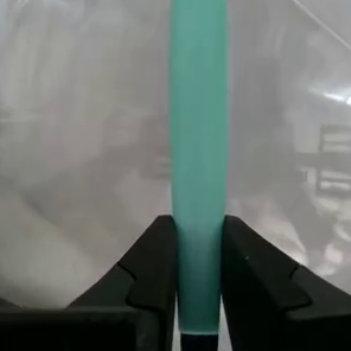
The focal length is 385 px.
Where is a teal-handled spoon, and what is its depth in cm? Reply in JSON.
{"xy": [199, 131], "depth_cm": 9.4}
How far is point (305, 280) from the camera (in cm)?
6.8
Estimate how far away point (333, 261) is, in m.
0.168
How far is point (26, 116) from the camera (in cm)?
18.4
